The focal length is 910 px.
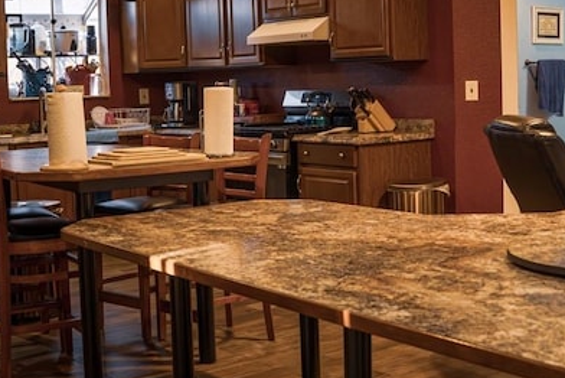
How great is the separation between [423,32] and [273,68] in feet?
5.84

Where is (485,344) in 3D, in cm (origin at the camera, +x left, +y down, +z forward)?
(-33, 25, 150)

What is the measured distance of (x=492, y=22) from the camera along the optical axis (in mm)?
5374

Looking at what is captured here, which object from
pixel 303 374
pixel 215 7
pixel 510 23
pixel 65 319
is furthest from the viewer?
pixel 215 7

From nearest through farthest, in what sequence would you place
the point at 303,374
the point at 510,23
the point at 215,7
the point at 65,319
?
the point at 303,374
the point at 65,319
the point at 510,23
the point at 215,7

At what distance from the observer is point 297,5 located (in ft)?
19.8

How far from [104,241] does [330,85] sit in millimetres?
3987

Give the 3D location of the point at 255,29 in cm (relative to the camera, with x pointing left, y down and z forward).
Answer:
(19, -114, 650)

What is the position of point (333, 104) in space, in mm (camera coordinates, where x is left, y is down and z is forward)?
(-358, -589, 6345)

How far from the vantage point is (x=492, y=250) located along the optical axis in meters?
2.23

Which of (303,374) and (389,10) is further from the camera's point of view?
(389,10)

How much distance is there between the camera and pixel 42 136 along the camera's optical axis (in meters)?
6.79

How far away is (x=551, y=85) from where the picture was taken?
7.84 meters

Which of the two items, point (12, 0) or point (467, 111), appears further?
point (12, 0)

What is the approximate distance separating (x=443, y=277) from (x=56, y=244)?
2.23 metres

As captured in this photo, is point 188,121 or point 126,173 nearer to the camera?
point 126,173

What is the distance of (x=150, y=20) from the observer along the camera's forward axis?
7.35 meters

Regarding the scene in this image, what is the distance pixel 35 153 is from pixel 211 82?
3064 millimetres

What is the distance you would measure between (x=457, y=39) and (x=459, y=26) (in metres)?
0.08

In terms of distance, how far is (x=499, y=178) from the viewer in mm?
5481

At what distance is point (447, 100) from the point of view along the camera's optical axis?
548 centimetres

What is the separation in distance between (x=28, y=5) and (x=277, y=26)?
2.36m

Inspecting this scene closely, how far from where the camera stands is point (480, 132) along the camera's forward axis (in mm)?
5459
